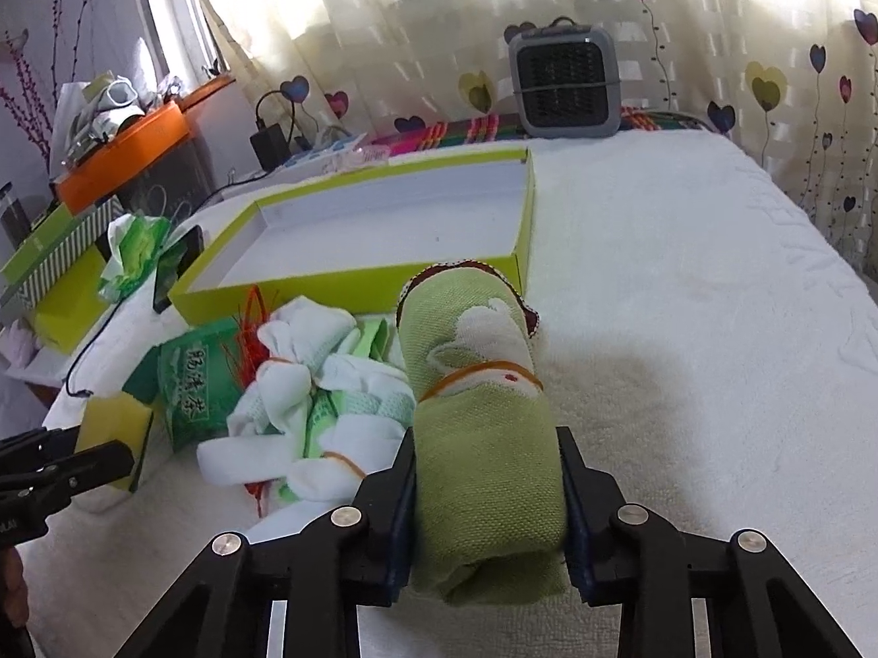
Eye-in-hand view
[request] the rolled green towel @ <486, 421>, width
[reply] Around 1.4 in across.
[request] What's the 3D distance the rolled green towel @ <486, 421> to the box @ <354, 284>?
[reply] 5.7 in or so.
